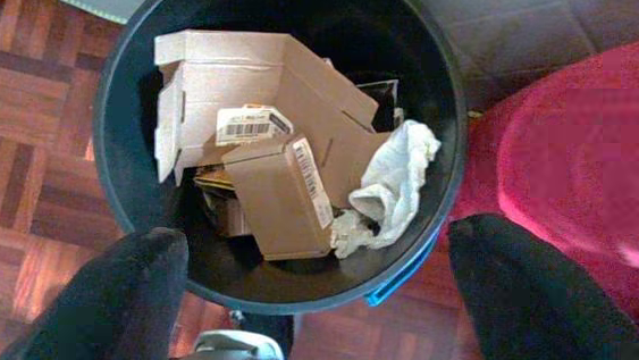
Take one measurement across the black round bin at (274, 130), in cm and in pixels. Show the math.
Physical size ~ 27.7 cm
Edges: (94, 130), (464, 130)
Size in pixels = 464 - 94 = 370 px
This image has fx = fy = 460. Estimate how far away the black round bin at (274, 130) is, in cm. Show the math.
Distance = focal length * physical size / size in pixels = 460 * 27.7 / 370 = 34.4 cm
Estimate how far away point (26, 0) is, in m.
0.646
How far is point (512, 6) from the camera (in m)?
0.339
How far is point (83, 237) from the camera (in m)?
0.641
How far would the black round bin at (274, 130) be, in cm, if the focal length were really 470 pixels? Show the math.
Distance = focal length * physical size / size in pixels = 470 * 27.7 / 370 = 35.2 cm
